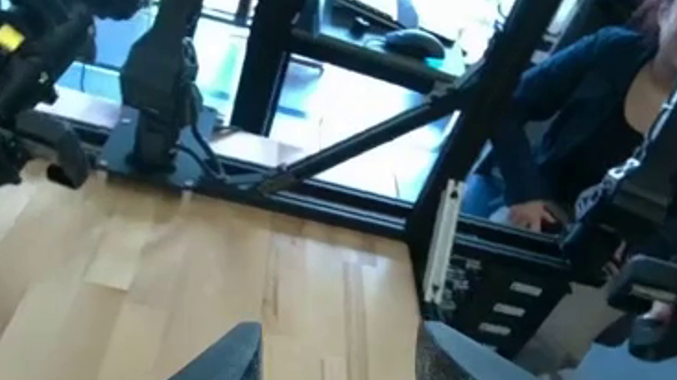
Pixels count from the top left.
The spot at (48, 203) and the person @ (609, 78): which one is nearer to the camera? -> Of the spot at (48, 203) and the person @ (609, 78), the one in front from the camera's view is the spot at (48, 203).
Seen from the camera, which is farther off, the spot at (266, 54) or the spot at (513, 355)? -> Between the spot at (266, 54) and the spot at (513, 355), the greater distance from the camera belongs to the spot at (266, 54).
is the camera less than 44 in away from the spot at (294, 122)
(Y/N) -> N
What is the depth value of the spot at (23, 323)? -> The spot at (23, 323) is at a depth of 20.7 in.
